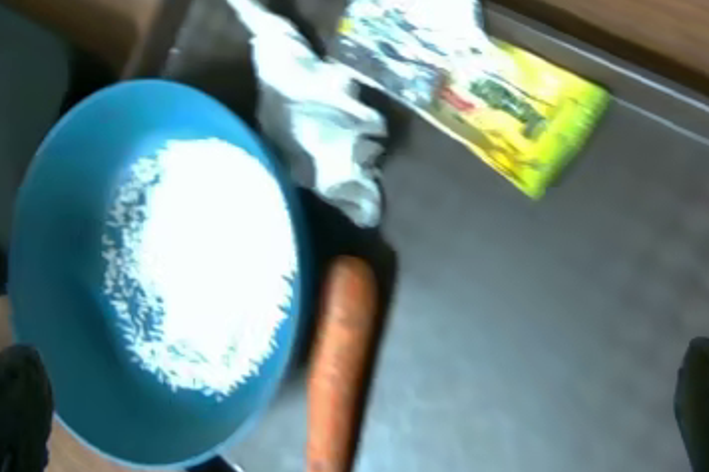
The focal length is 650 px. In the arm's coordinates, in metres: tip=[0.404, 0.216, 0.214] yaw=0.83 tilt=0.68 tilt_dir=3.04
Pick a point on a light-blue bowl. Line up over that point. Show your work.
Light-blue bowl: at (158, 429)
Spot straight below the gripper: (559, 282)
Error right in the picture ~ -0.211 m
Error up in the picture ~ -0.088 m
Picture right, in the arm's axes = (cos(yaw), sin(yaw)) = (cos(0.83), sin(0.83)) = (0.675, 0.738)
Picture up, in the arm's axes = (-sin(yaw), cos(yaw)) = (-0.738, 0.675)
Move = error right * picture right + error up * picture up = -0.211 * (0.675, 0.738) + (-0.088) * (-0.738, 0.675) = (-0.077, -0.215) m
Goal = tip + move = (0.404, 0.216) + (-0.077, -0.215) = (0.327, 0.001) m
Distance to move = sqrt((-0.077)**2 + (-0.215)**2) = 0.228 m
Already lined up (within 0.02 m)? 0.228 >= 0.02, so no
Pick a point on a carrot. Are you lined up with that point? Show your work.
Carrot: at (347, 305)
Spot straight below the gripper: (559, 282)
Error right in the picture ~ -0.094 m
Error up in the picture ~ -0.013 m
Picture right, in the arm's axes = (cos(yaw), sin(yaw)) = (cos(0.83), sin(0.83)) = (0.675, 0.738)
Picture up, in the arm's axes = (-sin(yaw), cos(yaw)) = (-0.738, 0.675)
Move = error right * picture right + error up * picture up = -0.094 * (0.675, 0.738) + (-0.013) * (-0.738, 0.675) = (-0.054, -0.078) m
Goal = tip + move = (0.404, 0.216) + (-0.054, -0.078) = (0.350, 0.138) m
Distance to move = sqrt((-0.054)**2 + (-0.078)**2) = 0.095 m
Lined up (within 0.02 m)? 0.095 >= 0.02, so no
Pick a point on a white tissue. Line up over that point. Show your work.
White tissue: at (321, 124)
Spot straight below the gripper: (559, 282)
Error right in the picture ~ -0.106 m
Error up in the picture ~ 0.075 m
Picture right, in the arm's axes = (cos(yaw), sin(yaw)) = (cos(0.83), sin(0.83)) = (0.675, 0.738)
Picture up, in the arm's axes = (-sin(yaw), cos(yaw)) = (-0.738, 0.675)
Move = error right * picture right + error up * picture up = -0.106 * (0.675, 0.738) + 0.075 * (-0.738, 0.675) = (-0.127, -0.028) m
Goal = tip + move = (0.404, 0.216) + (-0.127, -0.028) = (0.277, 0.188) m
Distance to move = sqrt((-0.127)**2 + (-0.028)**2) = 0.130 m
Already lined up (within 0.02 m)? 0.130 >= 0.02, so no
